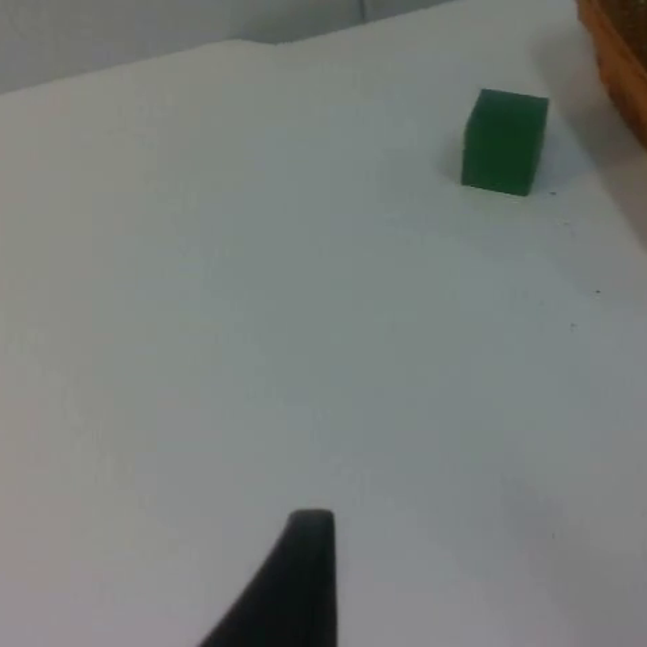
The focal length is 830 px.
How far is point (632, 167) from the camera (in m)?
0.610
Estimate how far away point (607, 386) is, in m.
0.485
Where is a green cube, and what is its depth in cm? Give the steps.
Location: (502, 140)
Edges: (494, 192), (511, 93)
Size in the image = sqrt((511 - 494)**2 + (192 - 93)**2) = 100 px
Real size ~ 6.8 cm
Depth = focal length * real size / size in the image = 830 * 6.8 / 100 = 56.4 cm
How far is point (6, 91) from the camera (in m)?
0.693
